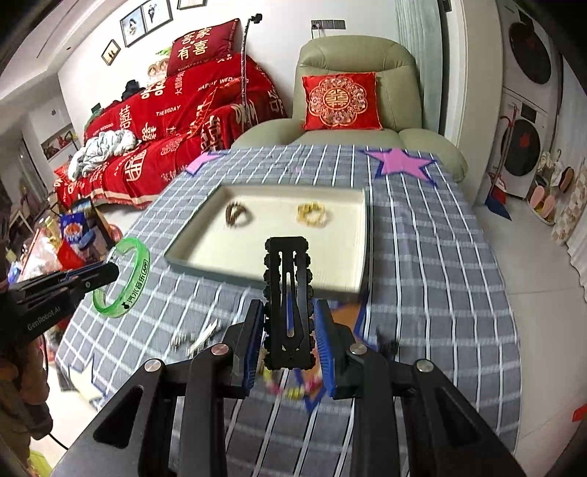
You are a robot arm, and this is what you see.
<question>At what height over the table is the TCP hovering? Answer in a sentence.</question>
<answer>The tool tip's height over the table is 12.6 cm.</answer>
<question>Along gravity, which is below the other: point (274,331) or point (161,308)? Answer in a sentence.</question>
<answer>The one that's lower is point (161,308).</answer>
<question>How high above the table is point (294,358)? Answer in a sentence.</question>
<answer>Relative to the table, the height of point (294,358) is 12.5 cm.</answer>
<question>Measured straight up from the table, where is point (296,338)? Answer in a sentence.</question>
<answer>Point (296,338) is 12.8 cm above the table.</answer>
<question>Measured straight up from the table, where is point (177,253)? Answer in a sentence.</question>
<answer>Relative to the table, the height of point (177,253) is 1.6 cm.</answer>
